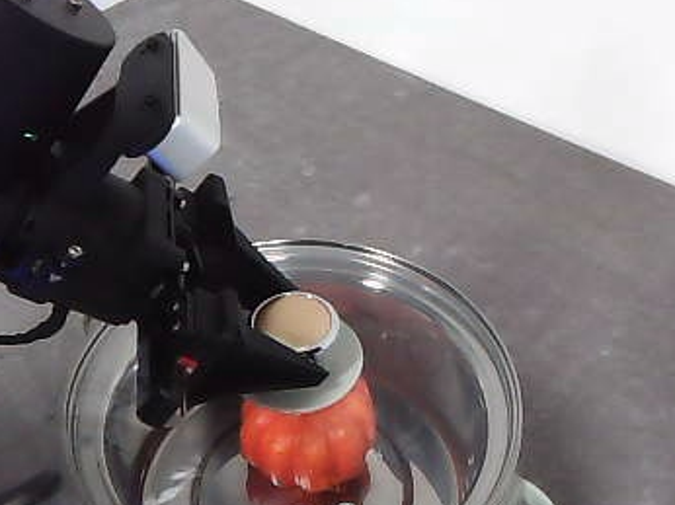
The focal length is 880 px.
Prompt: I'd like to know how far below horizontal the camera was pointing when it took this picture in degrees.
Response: 42 degrees

